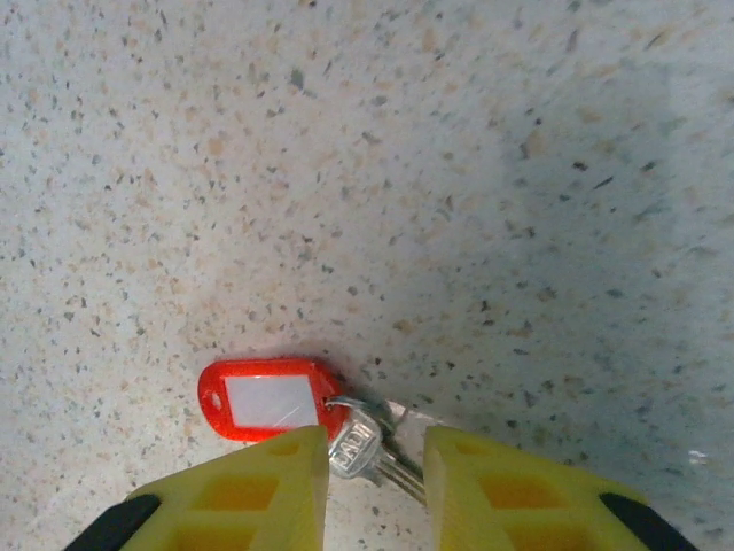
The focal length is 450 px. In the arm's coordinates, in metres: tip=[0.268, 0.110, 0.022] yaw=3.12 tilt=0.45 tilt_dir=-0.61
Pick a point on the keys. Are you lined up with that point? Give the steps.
Keys: at (350, 442)
Spot straight below the gripper: (397, 415)
Gap right in the picture: about -0.011 m
Gap up in the picture: about -0.007 m
Picture right, in the arm's axes = (cos(yaw), sin(yaw)) = (cos(3.12), sin(3.12)) = (-1.000, 0.022)
Picture up, in the arm's axes = (-sin(yaw), cos(yaw)) = (-0.022, -1.000)
Move = gap right * picture right + gap up * picture up = -0.011 * (-1.000, 0.022) + (-0.007) * (-0.022, -1.000) = (0.011, 0.007) m
New position = tip + move = (0.268, 0.110) + (0.011, 0.007) = (0.279, 0.117) m
Length of the move = sqrt(0.011^2 + 0.007^2) = 0.013 m
Lined up (within 0.02 m)? 0.013 < 0.02, so yes
